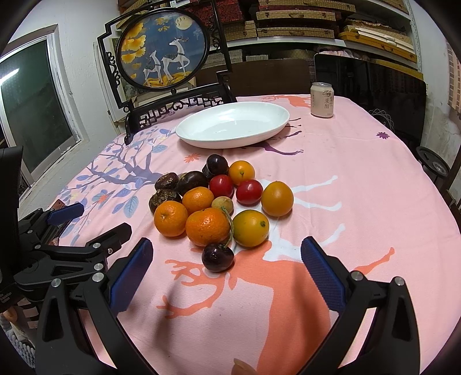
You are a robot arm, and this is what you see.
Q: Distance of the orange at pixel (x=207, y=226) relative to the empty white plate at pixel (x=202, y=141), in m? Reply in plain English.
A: In the real scene, the empty white plate at pixel (x=202, y=141) and the orange at pixel (x=207, y=226) are separated by 0.177 m, point to point.
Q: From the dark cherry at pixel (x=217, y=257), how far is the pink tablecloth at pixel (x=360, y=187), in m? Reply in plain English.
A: The straight-line distance between the dark cherry at pixel (x=217, y=257) and the pink tablecloth at pixel (x=360, y=187) is 0.201 m.
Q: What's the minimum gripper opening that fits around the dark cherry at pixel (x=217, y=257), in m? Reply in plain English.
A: The width across the dark cherry at pixel (x=217, y=257) works out to 0.028 m.
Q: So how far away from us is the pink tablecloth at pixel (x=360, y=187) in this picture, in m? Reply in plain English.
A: From the lens, the pink tablecloth at pixel (x=360, y=187) is about 0.190 m away.
